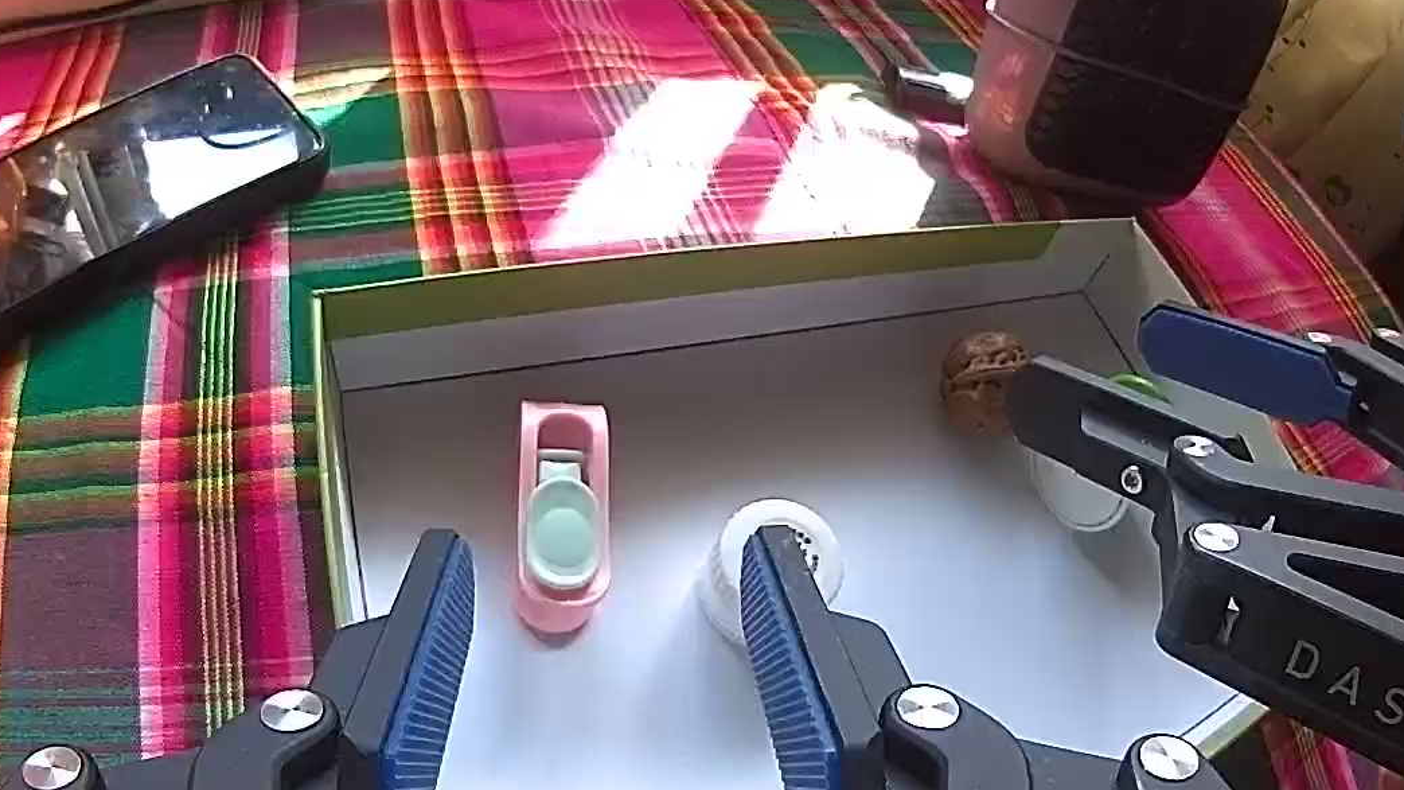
The pink clip — how wide is it in reality? Answer in centimeters. Just the number.
Answer:
1.7
Actual length of the pink clip, please. Answer in centimeters. Just the number.
Answer:
4.7
how far the pink clip at 562,495 from the phone at 203,150
Answer in centimeters. Just the number.
Answer:
15.6
